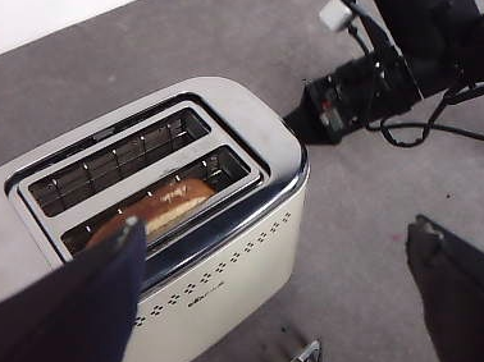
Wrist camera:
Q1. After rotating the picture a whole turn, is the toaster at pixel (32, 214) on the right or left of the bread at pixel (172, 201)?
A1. left

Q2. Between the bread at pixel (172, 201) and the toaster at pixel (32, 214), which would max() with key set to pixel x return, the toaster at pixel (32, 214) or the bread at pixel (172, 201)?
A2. the bread

